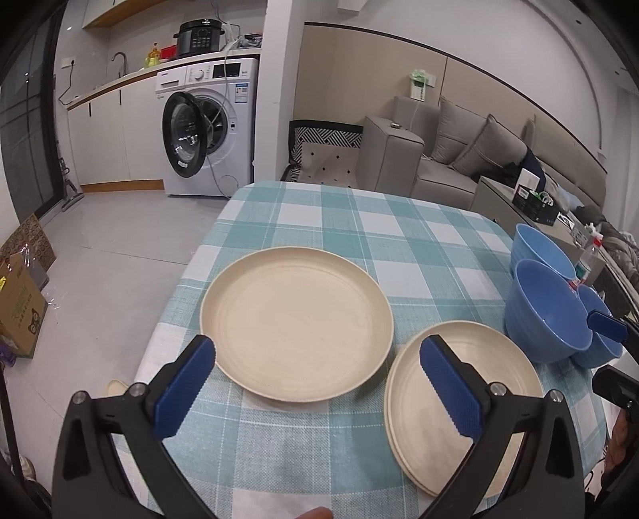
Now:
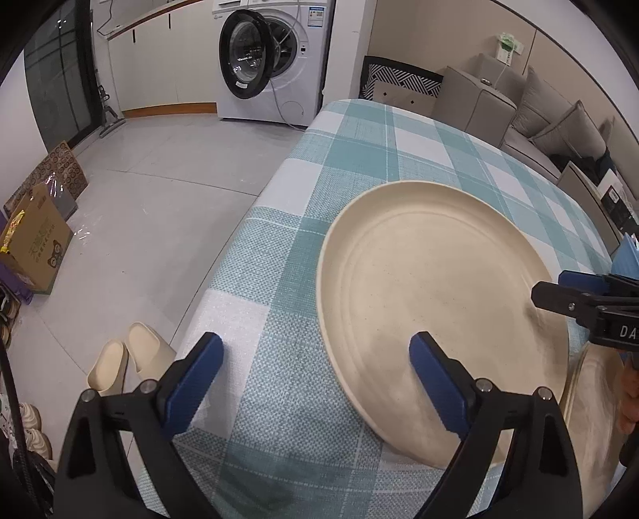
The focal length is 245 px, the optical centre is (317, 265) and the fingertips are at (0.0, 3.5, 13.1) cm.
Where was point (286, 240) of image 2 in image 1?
[196, 295]
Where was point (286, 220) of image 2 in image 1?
[197, 284]
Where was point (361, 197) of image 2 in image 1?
[229, 267]
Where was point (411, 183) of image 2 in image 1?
[264, 252]
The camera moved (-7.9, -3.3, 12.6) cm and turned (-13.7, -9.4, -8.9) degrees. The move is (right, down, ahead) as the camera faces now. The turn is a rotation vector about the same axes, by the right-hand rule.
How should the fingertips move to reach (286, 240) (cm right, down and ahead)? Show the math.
Same point in image 1: (196, 295)
Lens distortion: too large to triangulate
Depth ≈ 16.2 cm
Right of the camera = (x - centre x) × depth / focal length = (286 - 317) × 16.2 / 245 = -2.0 cm
Down from the camera = (y - centre y) × depth / focal length = (240 - 265) × 16.2 / 245 = -1.7 cm
From the fingertips = (right, down, depth) - fingertips = (-2.0, -1.7, 16.2) - (0.0, 3.5, 13.1) = (-2.0, -5.2, 3.1) cm
Is that point where the fingertips would close? no
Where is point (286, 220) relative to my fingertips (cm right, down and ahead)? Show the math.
Same point in image 1: (197, 284)
Lens distortion: too large to triangulate
Depth ≈ 17.1 cm
Right of the camera = (x - centre x) × depth / focal length = (286 - 317) × 17.1 / 245 = -2.2 cm
Down from the camera = (y - centre y) × depth / focal length = (220 - 265) × 17.1 / 245 = -3.1 cm
From the fingertips = (right, down, depth) - fingertips = (-2.2, -3.1, 17.1) - (0.0, 3.5, 13.1) = (-2.2, -6.6, 4.0) cm
Is that point where the fingertips would close? no
